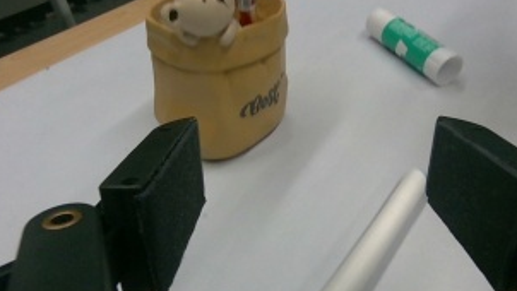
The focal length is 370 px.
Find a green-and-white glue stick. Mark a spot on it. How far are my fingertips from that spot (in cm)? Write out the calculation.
Where the fingertips would meet: pixel (305, 143), depth ≈ 10.8 cm
Green-and-white glue stick: pixel (415, 45), depth ≈ 28.8 cm
Ahead = object depth - fingertip depth = 28.8 - 10.8 = 18.0 cm
Right of the fingertips ≈ 9.3 cm
Down from the fingertips ≈ -8.4 cm
Distance = √(ahead² + right² + down²) = √(18.0² + 9.3² + (-8.4)²) = 21.9 cm
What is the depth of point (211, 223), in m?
0.192
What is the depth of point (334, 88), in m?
0.283
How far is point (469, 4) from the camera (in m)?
0.399
